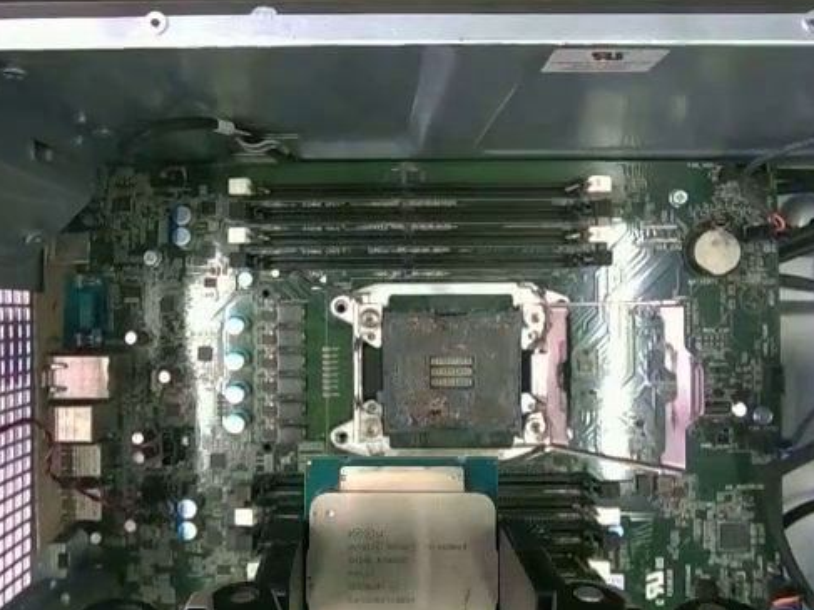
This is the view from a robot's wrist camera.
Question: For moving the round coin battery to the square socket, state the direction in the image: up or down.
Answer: Down.

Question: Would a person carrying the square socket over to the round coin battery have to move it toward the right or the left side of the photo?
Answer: Right.

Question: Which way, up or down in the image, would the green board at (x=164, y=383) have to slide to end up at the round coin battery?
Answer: Up.

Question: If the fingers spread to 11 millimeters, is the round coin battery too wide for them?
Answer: Yes.

